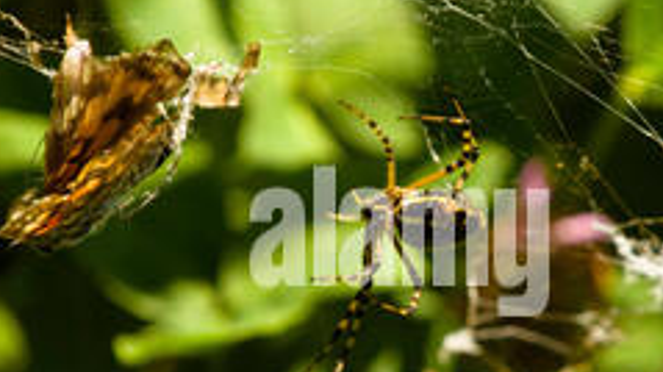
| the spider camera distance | 26 centimeters. |
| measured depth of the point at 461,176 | 25 centimeters. |
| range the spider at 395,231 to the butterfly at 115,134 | 5 centimeters. |
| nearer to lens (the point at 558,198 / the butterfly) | The butterfly. |
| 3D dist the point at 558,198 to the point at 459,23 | 3 centimeters. |
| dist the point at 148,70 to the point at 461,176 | 5 centimeters. |
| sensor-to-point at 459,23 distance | 25 centimeters. |
